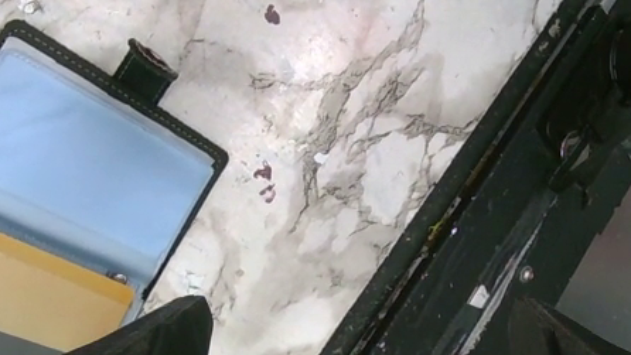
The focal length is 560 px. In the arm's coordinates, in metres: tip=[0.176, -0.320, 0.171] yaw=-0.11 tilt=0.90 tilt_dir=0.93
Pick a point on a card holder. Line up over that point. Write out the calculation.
Card holder: pixel (60, 157)
Where the gripper would land: (203, 243)
Error right in the image ~ -0.061 m
Error up in the image ~ 0.043 m
Image right, in the arm's axes = (cos(yaw), sin(yaw)) = (cos(-0.11), sin(-0.11)) = (0.994, -0.110)
Image up, in the arm's axes = (-sin(yaw), cos(yaw)) = (0.110, 0.994)
Move = error right * image right + error up * image up = -0.061 * (0.994, -0.110) + 0.043 * (0.110, 0.994) = (-0.056, 0.049) m
New position = tip + move = (0.176, -0.320) + (-0.056, 0.049) = (0.120, -0.271) m
Distance to move = sqrt((-0.056)**2 + 0.049**2) = 0.074 m
Lined up before moving (within 0.02 m)? 0.074 >= 0.02, so no
